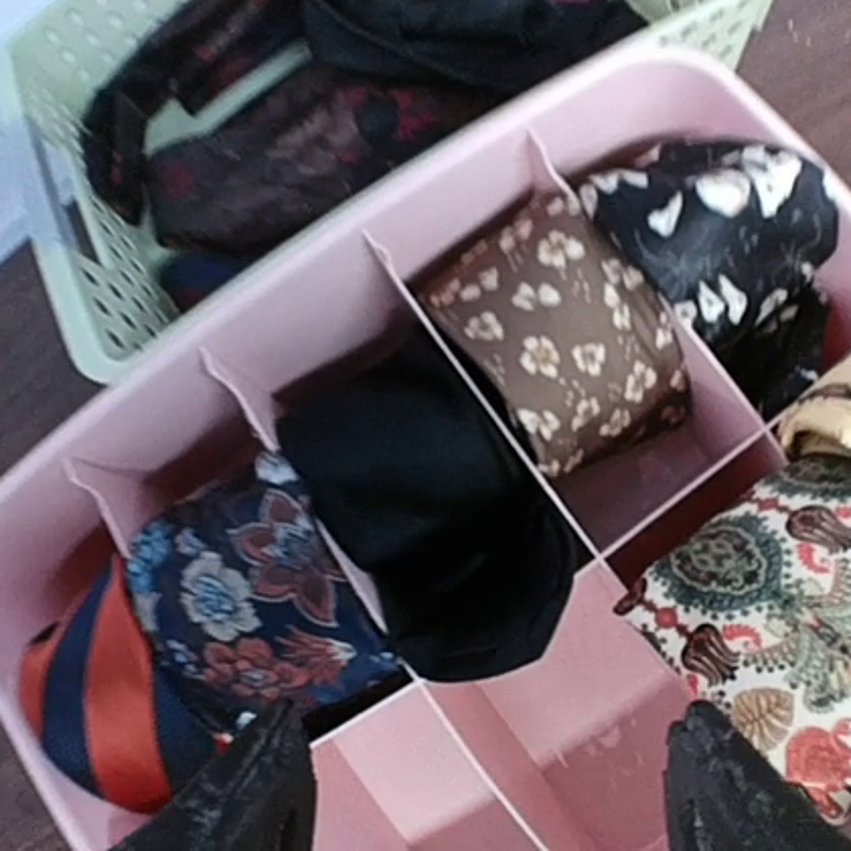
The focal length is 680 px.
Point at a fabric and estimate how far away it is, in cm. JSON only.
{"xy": [566, 325], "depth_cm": 18.6}
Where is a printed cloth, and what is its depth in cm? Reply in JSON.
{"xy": [843, 608], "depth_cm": 12.6}
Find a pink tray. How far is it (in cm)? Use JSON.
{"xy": [556, 770], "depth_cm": 22.0}
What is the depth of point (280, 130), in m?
0.274
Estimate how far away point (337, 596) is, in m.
0.170
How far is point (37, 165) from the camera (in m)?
0.214
